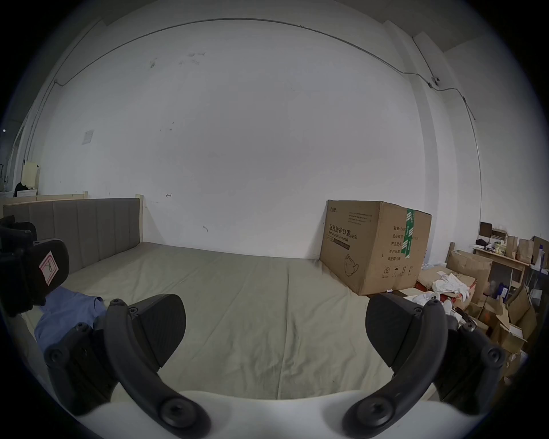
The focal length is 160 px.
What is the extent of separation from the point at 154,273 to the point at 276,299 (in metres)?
0.614

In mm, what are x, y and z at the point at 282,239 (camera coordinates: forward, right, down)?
(1239, 61, 152)

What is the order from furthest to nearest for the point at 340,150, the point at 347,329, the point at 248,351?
the point at 340,150 > the point at 347,329 > the point at 248,351

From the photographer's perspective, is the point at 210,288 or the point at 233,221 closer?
the point at 210,288

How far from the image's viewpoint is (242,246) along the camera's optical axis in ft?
3.938

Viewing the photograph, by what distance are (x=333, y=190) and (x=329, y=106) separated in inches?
30.03

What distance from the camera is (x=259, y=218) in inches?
47.14

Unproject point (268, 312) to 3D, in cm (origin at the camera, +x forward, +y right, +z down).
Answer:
(55.1, -2.1, 34.9)

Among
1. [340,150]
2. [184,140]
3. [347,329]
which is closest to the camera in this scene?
[347,329]

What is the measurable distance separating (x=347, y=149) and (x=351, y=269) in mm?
982

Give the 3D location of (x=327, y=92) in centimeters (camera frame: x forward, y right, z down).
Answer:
(113.3, 48.4, -115.9)

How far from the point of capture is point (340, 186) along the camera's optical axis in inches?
49.17

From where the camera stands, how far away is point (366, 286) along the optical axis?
70.9 cm

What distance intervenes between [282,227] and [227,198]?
18.27 inches

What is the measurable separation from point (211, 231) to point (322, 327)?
38.60 inches

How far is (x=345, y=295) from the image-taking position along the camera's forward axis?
70.7 cm

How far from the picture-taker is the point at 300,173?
3.928ft

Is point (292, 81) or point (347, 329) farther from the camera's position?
point (292, 81)

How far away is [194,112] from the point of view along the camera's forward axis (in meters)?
1.025

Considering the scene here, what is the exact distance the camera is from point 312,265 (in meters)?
1.129

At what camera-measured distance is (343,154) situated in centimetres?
121.7

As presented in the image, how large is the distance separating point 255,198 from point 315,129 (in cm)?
75.1

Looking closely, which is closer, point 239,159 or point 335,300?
point 335,300
